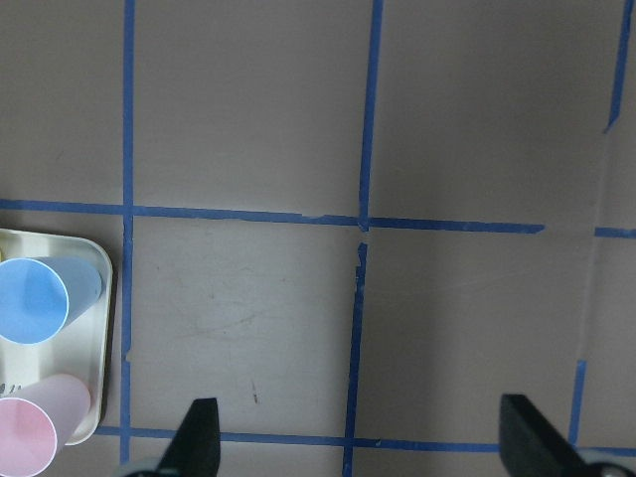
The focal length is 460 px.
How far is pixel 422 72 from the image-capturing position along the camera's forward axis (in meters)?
0.454

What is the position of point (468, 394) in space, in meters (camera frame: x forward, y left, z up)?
(0.490, -0.157, -0.164)

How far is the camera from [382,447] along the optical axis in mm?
497

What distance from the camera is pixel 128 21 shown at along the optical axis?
449 millimetres

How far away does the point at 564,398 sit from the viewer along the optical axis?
491 millimetres

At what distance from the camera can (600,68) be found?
0.454m

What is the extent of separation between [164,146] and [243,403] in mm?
280

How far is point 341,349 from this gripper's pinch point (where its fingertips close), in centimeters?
33.0

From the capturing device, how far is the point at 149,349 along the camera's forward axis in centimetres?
48.5

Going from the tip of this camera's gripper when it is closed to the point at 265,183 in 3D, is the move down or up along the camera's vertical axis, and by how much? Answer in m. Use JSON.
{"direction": "up", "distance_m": 0.115}

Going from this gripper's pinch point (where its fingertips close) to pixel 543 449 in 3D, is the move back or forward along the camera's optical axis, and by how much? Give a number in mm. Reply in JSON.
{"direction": "back", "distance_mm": 44}

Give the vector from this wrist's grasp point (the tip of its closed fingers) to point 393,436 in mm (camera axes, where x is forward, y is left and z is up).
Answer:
(335, -65, -154)

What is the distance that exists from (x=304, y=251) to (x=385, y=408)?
189 mm

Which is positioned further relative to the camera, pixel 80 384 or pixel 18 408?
pixel 80 384

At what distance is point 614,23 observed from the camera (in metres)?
0.449

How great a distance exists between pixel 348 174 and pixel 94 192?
0.257 m

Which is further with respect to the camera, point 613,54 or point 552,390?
point 552,390

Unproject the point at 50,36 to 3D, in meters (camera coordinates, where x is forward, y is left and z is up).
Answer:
(0.450, 0.266, 0.201)

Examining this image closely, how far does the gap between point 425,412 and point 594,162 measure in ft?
1.022

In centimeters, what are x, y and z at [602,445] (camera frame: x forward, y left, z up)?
(49.6, -30.5, -22.3)

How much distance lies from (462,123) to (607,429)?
36.4cm

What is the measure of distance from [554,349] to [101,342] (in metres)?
0.472

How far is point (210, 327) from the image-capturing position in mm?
482

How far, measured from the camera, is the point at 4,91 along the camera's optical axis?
456mm

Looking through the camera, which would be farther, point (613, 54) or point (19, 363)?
point (19, 363)
